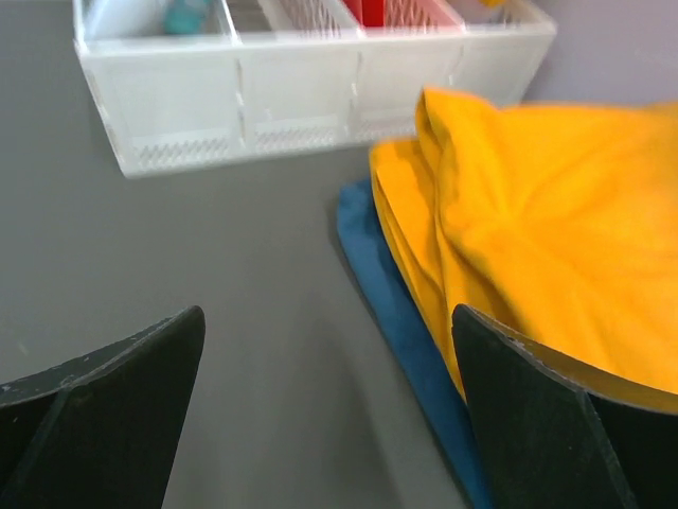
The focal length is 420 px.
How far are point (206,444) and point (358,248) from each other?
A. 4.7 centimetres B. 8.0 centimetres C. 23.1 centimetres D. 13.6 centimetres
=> D
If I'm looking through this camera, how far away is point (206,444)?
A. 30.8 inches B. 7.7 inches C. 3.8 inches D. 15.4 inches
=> B
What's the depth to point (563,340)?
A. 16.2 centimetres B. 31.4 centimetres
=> A
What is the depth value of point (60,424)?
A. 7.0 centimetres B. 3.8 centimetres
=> A
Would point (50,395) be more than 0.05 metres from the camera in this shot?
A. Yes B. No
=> A
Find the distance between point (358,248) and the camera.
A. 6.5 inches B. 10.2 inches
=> B
